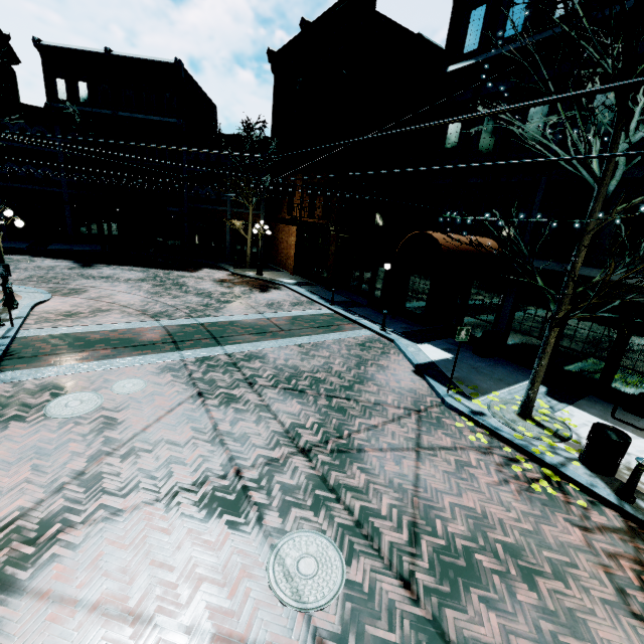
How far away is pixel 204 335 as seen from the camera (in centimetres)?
1149

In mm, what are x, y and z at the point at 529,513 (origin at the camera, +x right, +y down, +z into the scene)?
(3572, 3295, 5535)

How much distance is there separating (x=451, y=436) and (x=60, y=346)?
36.3 ft

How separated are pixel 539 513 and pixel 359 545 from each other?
131 inches

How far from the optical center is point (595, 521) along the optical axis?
5520 millimetres

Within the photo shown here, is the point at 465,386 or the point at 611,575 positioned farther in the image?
the point at 465,386

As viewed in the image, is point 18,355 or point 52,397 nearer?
point 52,397

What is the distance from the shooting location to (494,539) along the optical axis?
16.3ft

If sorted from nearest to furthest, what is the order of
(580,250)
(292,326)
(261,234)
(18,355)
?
(580,250)
(18,355)
(292,326)
(261,234)

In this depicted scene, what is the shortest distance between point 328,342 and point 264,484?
705 cm

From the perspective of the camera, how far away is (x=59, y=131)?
24266 mm

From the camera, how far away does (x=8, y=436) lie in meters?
5.94

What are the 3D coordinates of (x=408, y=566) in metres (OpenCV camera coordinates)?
(1.19, 3.37, 4.45)

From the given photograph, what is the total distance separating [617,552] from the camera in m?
4.99

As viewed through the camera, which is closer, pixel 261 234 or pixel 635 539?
pixel 635 539

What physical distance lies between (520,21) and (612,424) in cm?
1300

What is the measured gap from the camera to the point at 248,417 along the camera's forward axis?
726 centimetres

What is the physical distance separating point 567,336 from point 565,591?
8.23 m

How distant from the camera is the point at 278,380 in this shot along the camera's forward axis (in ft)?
29.5

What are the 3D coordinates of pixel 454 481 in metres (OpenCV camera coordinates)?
(2.49, 3.00, 6.06)

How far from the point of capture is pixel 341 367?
33.5ft

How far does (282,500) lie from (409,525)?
6.70ft

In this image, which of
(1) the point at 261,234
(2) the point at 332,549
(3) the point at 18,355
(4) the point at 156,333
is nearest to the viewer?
(2) the point at 332,549
